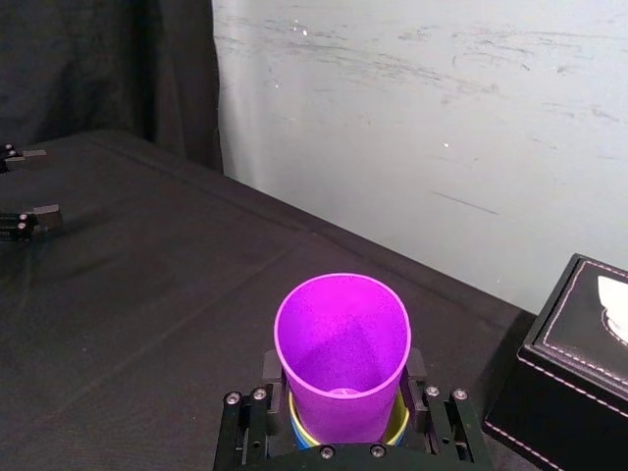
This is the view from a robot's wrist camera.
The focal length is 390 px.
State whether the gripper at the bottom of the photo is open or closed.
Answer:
The gripper is open, with its fingers apart on either side of the stacked cups.
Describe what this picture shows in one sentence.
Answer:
A black gripper is positioned around a purple cup stacked with yellow and blue ones on a dark cloth-covered surface, with a black tissue box to the right and a scuffed pale wall behind.
The purple cup seen at (342, 339) and the surface at (450, 279): distance?
Answer:
The 3D distance between the purple cup seen at (342, 339) and the surface at (450, 279) comes to 0.259 m.
